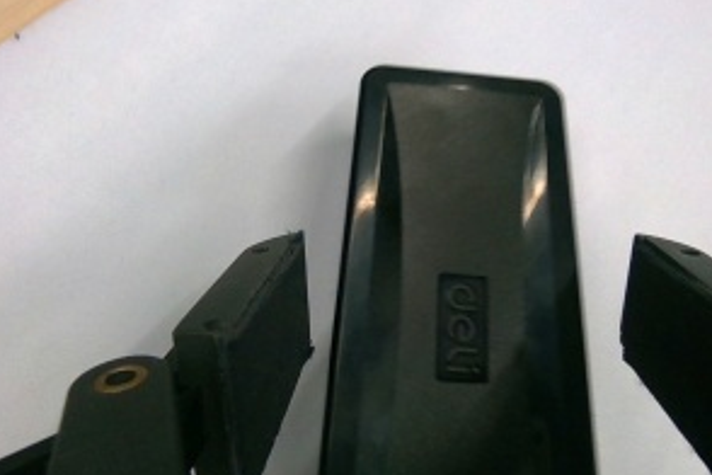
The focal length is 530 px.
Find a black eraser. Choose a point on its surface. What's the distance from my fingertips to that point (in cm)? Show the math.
Where the fingertips would meet: pixel (469, 267), depth ~ 11.2 cm
Black eraser: pixel (458, 311), depth ~ 9.3 cm
Ahead = object depth - fingertip depth = 9.3 - 11.2 = -1.9 cm
Right of the fingertips ~ -0.4 cm
Down from the fingertips ~ 0.7 cm
Distance = sqrt(ahead**2 + right**2 + down**2) = sqrt((-1.9)**2 + (-0.4)**2 + 0.7**2) = 2.1 cm
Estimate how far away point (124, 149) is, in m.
0.147
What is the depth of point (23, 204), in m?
0.138
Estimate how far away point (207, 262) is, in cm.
13.6
